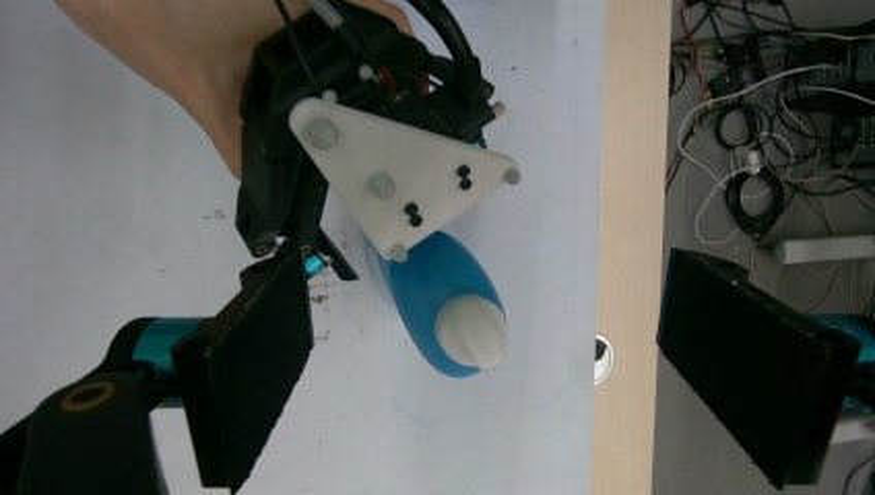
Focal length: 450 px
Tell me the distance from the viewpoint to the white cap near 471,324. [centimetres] 20.7 centimetres.
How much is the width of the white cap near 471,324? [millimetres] 33 millimetres.
